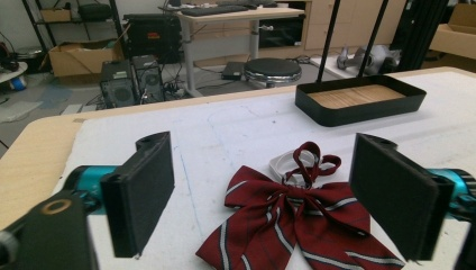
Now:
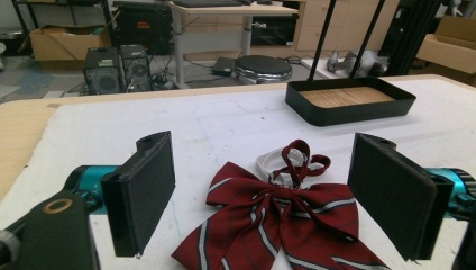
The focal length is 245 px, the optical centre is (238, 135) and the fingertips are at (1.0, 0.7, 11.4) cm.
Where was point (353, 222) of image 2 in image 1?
[364, 218]
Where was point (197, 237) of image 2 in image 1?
[217, 237]
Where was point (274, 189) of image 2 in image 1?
[287, 190]
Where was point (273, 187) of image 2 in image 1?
[286, 188]
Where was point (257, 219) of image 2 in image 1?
[273, 219]
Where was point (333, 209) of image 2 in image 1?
[345, 207]
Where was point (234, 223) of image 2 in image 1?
[251, 222]
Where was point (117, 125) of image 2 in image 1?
[137, 136]
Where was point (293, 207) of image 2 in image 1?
[307, 206]
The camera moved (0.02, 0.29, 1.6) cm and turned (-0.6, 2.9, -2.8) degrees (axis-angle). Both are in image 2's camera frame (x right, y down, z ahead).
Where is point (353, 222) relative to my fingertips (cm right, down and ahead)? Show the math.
In image 1: (364, 218)
Lens distortion: small
Corrected for the turn = (364, 218) rotated by (0.6, -2.9, 2.8) degrees = (344, 219)
Disparity in x = 344 - 353 = -9 px, too small to triangulate
Depth by eye ≈ 19.5 cm
Right of the camera = (x - centre x) * depth / focal length = (353 - 238) * 19.5 / 245 = 9.2 cm
Down from the camera = (y - centre y) * depth / focal length = (222 - 135) * 19.5 / 245 = 6.9 cm
From the fingertips = (right, down, depth) - fingertips = (9.2, 6.9, 19.5) - (1.0, 0.7, 11.4) = (8.2, 6.2, 8.1) cm
Between the fingers? no
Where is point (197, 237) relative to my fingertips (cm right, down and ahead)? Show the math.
In image 1: (217, 237)
Lens distortion: small
Corrected for the turn = (217, 237) rotated by (0.6, -2.9, 2.8) degrees = (200, 233)
Disparity in y = 233 - 237 = -4 px, too small to triangulate
Depth by eye ≈ 18.0 cm
Right of the camera = (x - centre x) * depth / focal length = (197 - 238) * 18.0 / 245 = -3.0 cm
Down from the camera = (y - centre y) * depth / focal length = (237 - 135) * 18.0 / 245 = 7.5 cm
From the fingertips = (right, down, depth) - fingertips = (-3.0, 7.5, 18.0) - (1.0, 0.7, 11.4) = (-4.0, 6.8, 6.6) cm
Between the fingers? no
